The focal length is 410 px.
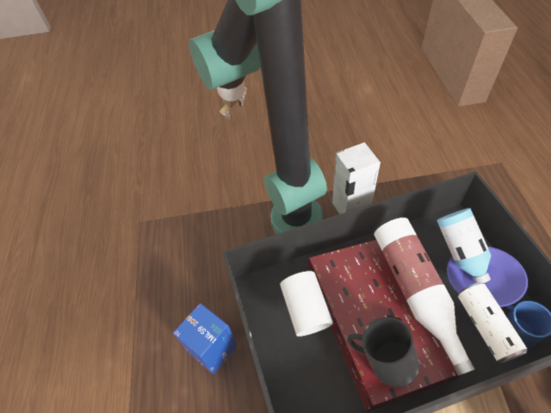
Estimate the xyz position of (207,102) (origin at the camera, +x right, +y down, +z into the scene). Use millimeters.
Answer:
(-377, -579, 2307)

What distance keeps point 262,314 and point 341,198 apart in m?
0.327

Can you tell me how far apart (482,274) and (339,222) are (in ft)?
0.992

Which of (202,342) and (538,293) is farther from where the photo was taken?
(538,293)

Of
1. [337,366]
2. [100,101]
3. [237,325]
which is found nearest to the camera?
[337,366]

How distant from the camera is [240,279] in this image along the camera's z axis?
953 millimetres

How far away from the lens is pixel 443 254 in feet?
3.131

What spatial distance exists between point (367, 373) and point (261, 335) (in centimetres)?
23.5

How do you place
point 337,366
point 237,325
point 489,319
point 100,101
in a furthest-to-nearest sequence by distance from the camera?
point 100,101
point 237,325
point 337,366
point 489,319

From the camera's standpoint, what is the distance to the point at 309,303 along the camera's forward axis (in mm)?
760

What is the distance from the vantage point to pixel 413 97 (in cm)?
221.4

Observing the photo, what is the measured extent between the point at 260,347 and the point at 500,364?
474 mm

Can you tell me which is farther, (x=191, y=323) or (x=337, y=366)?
(x=337, y=366)

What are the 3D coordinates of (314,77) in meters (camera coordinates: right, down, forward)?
(0.225, -0.738, 2.371)

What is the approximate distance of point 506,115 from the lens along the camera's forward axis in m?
2.087

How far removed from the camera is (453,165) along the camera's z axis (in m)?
1.921

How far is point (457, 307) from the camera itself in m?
0.878

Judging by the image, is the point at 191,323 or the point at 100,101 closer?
the point at 191,323

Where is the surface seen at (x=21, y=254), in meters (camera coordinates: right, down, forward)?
(-1.104, 0.208, 1.799)

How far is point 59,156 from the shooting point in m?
2.140

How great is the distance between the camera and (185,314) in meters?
0.915

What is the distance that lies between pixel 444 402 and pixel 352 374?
16.9 centimetres

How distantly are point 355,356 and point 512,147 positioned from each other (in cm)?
164.3
